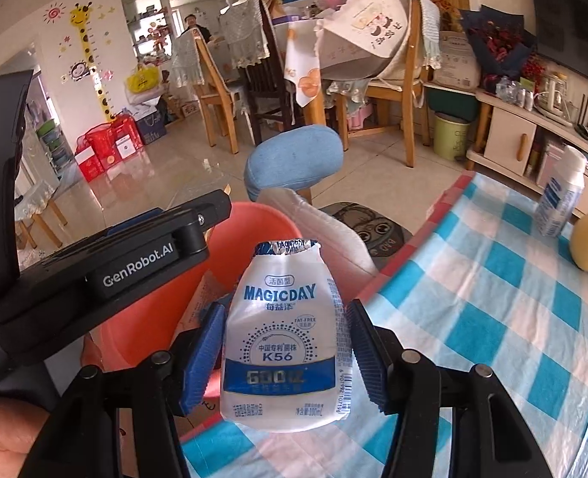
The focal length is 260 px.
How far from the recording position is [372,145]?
58.15 inches

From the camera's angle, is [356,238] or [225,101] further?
[225,101]

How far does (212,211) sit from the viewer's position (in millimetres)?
130

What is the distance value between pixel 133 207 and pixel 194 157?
2.047 feet

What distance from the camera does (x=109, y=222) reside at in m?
1.388

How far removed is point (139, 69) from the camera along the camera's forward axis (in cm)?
209.8

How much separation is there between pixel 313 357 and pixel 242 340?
31 millimetres

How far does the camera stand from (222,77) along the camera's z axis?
56.25 inches

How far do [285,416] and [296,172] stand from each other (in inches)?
19.65

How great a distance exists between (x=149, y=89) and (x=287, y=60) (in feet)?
7.302

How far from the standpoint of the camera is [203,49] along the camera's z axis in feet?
3.753

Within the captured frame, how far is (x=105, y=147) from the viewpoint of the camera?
2035 mm

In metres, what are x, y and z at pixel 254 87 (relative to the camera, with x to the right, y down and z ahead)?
(-0.223, -0.879, 1.313)

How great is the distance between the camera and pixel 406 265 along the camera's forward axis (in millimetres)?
251

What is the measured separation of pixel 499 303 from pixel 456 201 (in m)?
0.168

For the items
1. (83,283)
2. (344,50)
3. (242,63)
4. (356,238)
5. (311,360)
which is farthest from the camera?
(242,63)

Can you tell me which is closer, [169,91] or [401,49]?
[401,49]

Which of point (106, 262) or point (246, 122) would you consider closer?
point (106, 262)

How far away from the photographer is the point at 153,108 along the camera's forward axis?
7.650 feet

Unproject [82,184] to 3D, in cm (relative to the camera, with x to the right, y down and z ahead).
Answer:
(-231.7, -61.3, 212.2)

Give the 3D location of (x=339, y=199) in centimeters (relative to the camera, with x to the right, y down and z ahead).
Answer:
(20.3, -17.6, 113.7)

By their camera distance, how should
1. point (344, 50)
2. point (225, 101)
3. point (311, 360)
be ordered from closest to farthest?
point (311, 360)
point (344, 50)
point (225, 101)

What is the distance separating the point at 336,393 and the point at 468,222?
12.01 inches
